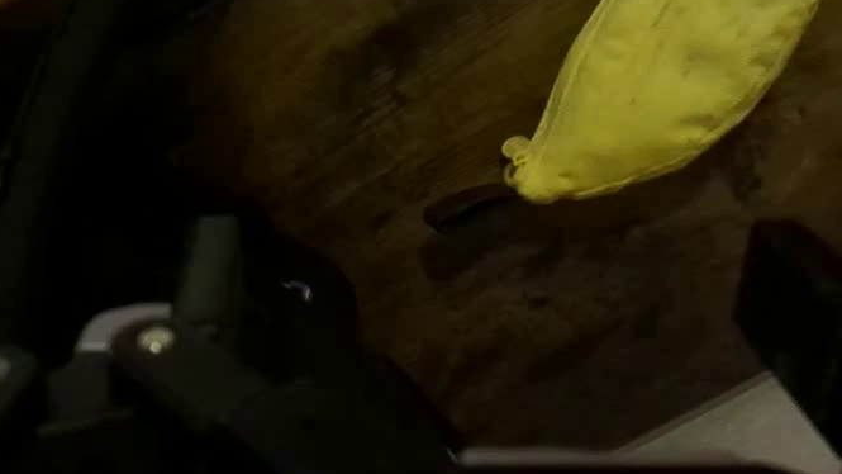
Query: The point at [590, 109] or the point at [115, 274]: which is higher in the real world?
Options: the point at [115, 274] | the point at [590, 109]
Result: the point at [115, 274]
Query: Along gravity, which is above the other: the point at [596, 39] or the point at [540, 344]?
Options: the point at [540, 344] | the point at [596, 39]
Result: the point at [596, 39]
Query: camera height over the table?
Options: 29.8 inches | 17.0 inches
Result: 17.0 inches
